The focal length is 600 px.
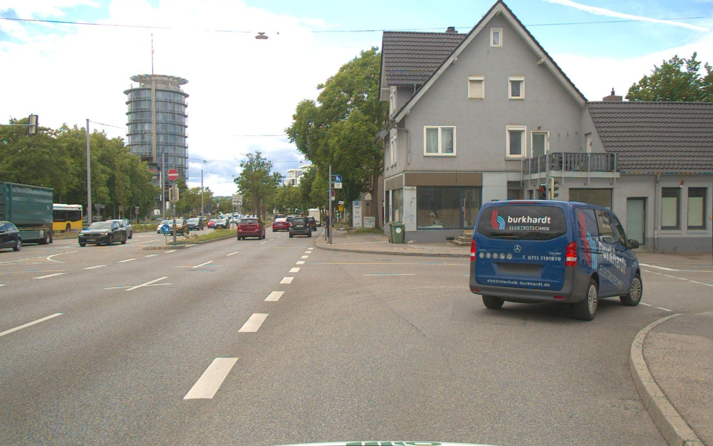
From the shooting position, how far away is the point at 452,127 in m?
31.3

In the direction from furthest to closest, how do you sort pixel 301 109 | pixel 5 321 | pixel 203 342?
pixel 301 109, pixel 5 321, pixel 203 342

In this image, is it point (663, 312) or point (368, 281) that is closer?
point (663, 312)

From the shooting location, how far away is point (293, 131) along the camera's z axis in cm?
5013

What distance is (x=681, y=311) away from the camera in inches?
458

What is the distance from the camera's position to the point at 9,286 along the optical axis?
13.2m

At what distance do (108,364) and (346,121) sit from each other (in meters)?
41.8

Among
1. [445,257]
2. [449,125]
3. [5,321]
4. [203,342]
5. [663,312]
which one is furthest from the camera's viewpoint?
[449,125]

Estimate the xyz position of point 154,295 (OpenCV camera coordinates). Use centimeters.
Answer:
(-402, 141, 1161)

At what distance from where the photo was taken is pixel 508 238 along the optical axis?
9.54m

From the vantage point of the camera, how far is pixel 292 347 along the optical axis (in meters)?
7.05

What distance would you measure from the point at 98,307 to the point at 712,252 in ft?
89.0

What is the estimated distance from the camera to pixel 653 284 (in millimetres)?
16669

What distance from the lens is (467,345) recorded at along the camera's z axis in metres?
7.35

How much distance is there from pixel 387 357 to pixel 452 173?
25298mm

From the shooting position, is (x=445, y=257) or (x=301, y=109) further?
(x=301, y=109)

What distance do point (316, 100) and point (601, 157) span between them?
29.9 meters

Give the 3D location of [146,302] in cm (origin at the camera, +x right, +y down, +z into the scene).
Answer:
(-383, 140, 1066)

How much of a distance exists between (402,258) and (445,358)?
16.1m

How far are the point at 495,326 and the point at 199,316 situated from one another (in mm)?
4469

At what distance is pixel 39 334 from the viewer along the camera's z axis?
7.73 m

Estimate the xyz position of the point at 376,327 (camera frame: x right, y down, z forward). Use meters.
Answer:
(0.20, 1.47, 8.57)

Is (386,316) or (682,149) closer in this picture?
(386,316)
